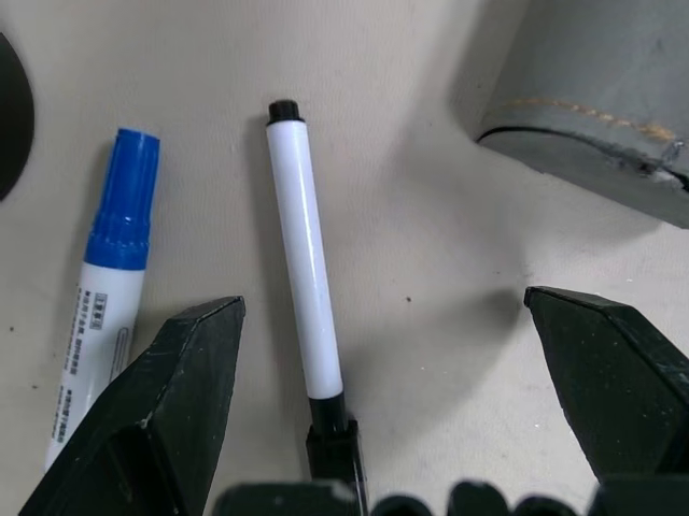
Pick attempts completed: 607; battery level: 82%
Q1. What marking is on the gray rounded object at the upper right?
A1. It has a thin orange-brown line running across it.

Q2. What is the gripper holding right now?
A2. The gripper isn't holding anything; its jaws are open.

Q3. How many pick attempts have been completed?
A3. 607 pick attempts have been completed.

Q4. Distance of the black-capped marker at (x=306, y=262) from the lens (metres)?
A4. 0.102 m

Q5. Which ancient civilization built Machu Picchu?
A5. The Inca

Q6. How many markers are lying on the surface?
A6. Two markers

